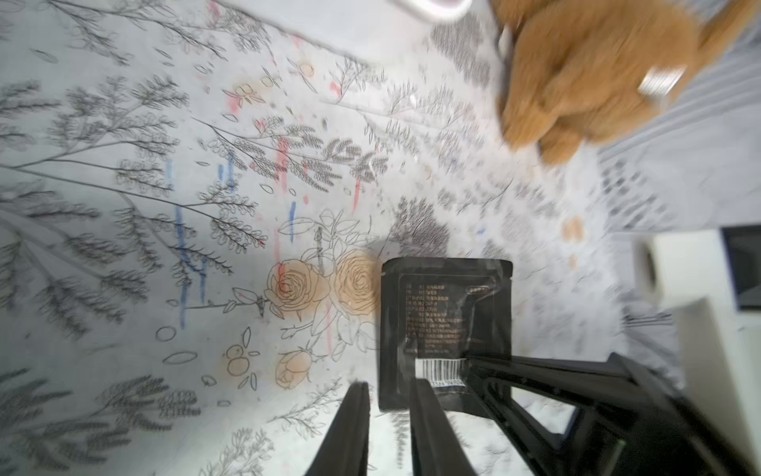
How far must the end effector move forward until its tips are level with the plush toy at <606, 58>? Approximately 7.9 in.
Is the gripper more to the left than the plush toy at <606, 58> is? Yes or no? Yes
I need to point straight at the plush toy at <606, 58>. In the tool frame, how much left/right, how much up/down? Right: 7.3 in, up: 4.5 in.
